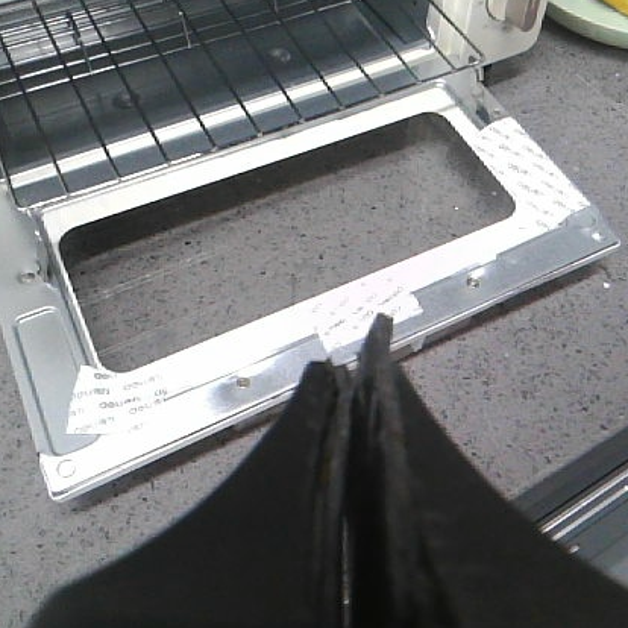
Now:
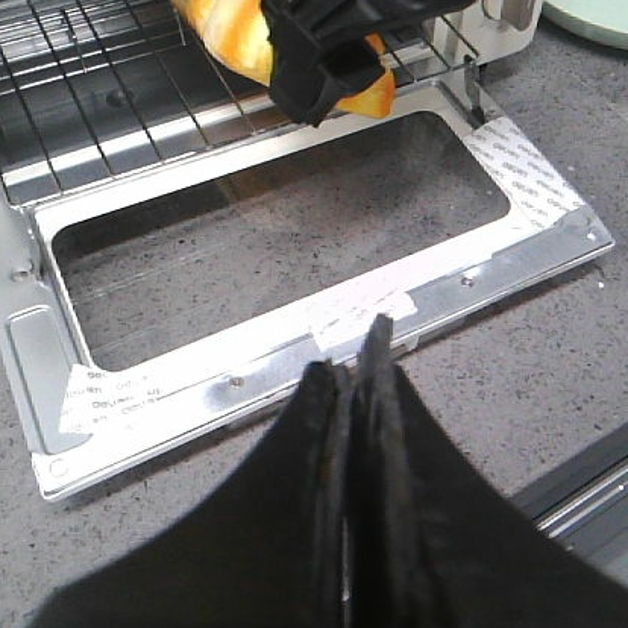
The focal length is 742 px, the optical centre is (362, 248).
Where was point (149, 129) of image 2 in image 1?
[155, 131]
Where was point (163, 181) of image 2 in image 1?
[169, 182]
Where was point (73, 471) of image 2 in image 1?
[81, 471]
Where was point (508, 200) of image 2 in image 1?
[513, 201]
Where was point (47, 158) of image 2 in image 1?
[54, 160]
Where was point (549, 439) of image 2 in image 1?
[555, 439]
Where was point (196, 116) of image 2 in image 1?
[202, 117]
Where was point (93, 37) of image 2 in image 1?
[99, 39]
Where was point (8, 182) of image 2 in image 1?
[15, 184]
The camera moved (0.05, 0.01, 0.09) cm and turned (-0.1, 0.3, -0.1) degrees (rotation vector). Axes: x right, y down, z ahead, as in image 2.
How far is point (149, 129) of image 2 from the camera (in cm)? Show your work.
Same point in image 1: (155, 131)
Lens distortion: small
With the camera's turn undone = (155, 131) rotated by (0.1, -0.3, 0.1) degrees = (151, 129)
Disparity in x = 151 - 149 = 2 px, too small to triangulate
Depth ≈ 39.9 cm
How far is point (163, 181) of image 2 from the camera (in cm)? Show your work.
Same point in image 1: (169, 182)
Lens distortion: small
With the camera's turn undone = (169, 182) rotated by (0.1, -0.3, 0.1) degrees = (165, 180)
Disparity in x = 165 - 163 = 2 px, too small to triangulate
Depth ≈ 38.4 cm
